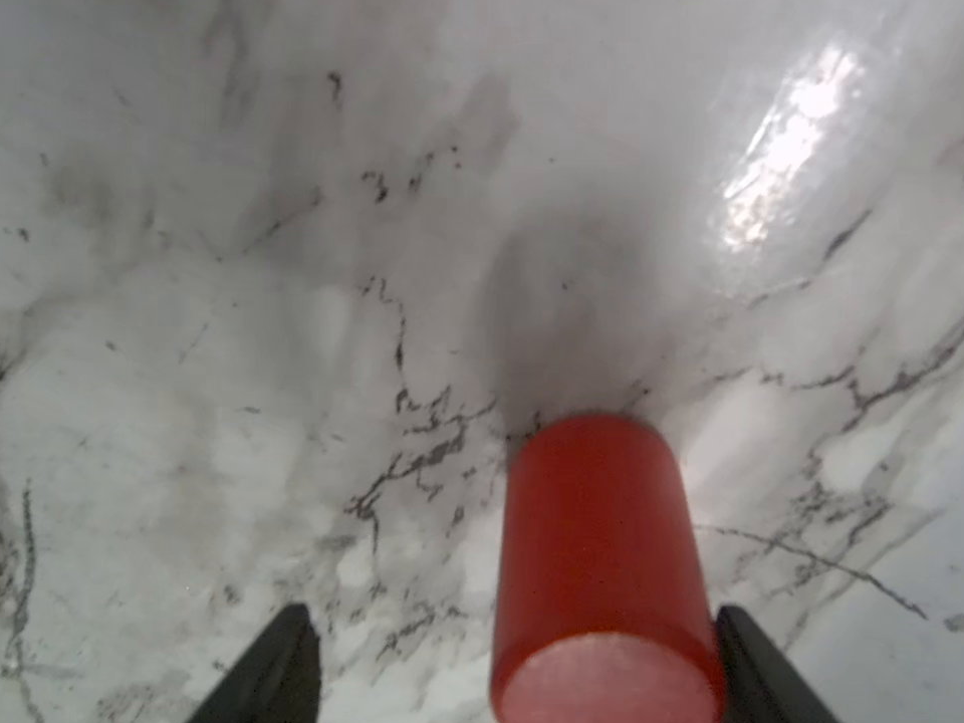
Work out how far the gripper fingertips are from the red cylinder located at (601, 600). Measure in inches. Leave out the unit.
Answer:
0.9
